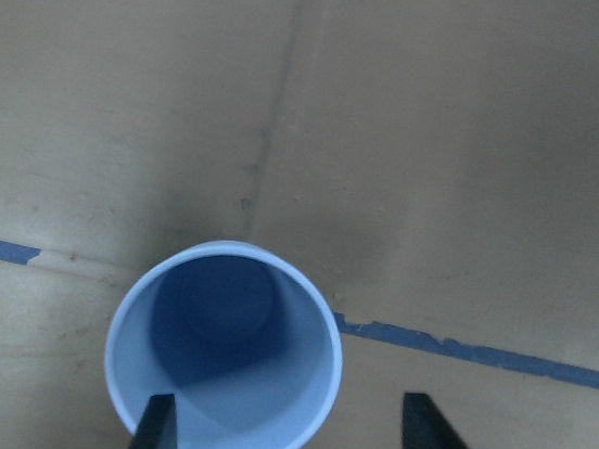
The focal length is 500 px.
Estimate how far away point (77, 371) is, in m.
0.272
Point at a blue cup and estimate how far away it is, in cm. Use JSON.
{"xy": [224, 329], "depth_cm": 27.0}
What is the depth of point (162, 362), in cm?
21.5
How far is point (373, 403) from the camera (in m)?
0.279
